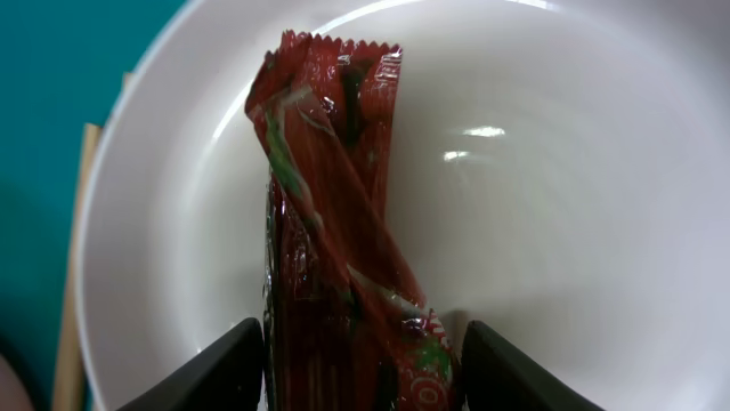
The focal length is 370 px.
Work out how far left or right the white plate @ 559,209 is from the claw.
5.3 centimeters right
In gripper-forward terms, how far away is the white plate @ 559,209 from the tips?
approx. 1.8 centimeters
